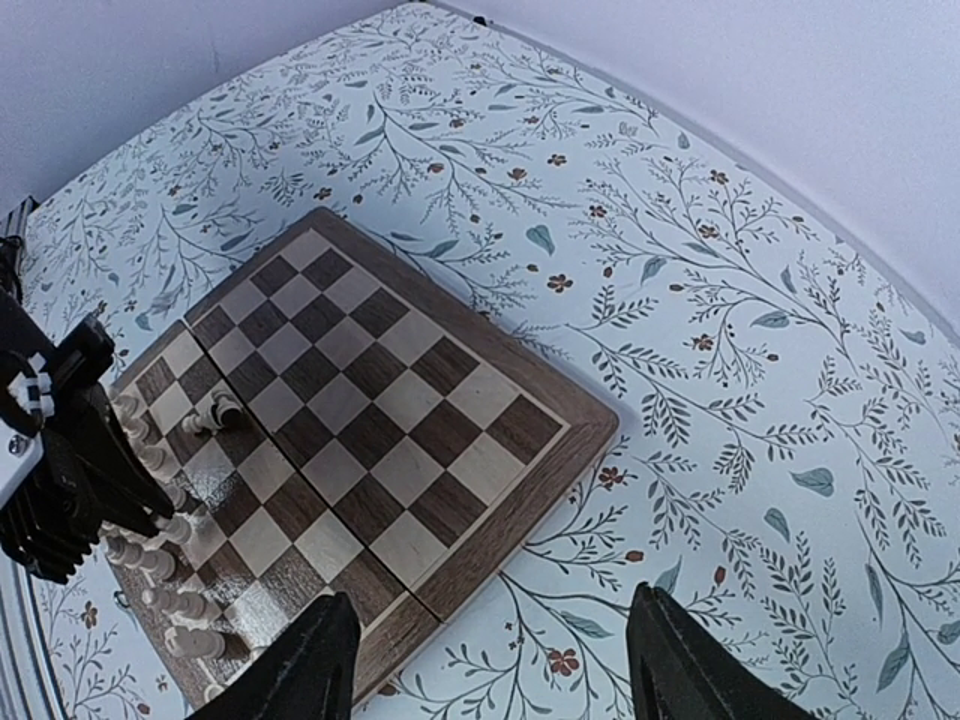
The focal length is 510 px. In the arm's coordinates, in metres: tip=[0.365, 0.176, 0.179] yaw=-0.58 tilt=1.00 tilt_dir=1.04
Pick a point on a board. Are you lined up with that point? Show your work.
Board: pixel (402, 465)
Spot straight below the gripper: (514, 631)
Offset right in the picture ≈ -0.056 m
Offset up in the picture ≈ 0.088 m
Picture right, in the arm's axes = (cos(yaw), sin(yaw)) = (cos(-0.58), sin(-0.58)) = (0.836, -0.548)
Picture up, in the arm's axes = (-sin(yaw), cos(yaw)) = (0.548, 0.836)
Move = offset right × picture right + offset up × picture up = -0.056 × (0.836, -0.548) + 0.088 × (0.548, 0.836) = (0.001, 0.104) m
Goal = tip + move = (0.365, 0.176) + (0.001, 0.104) = (0.366, 0.280) m
Length of the move = √(0.001² + 0.104²) = 0.104 m
Lined up (within 0.02 m)? 0.104 ≥ 0.02, so no
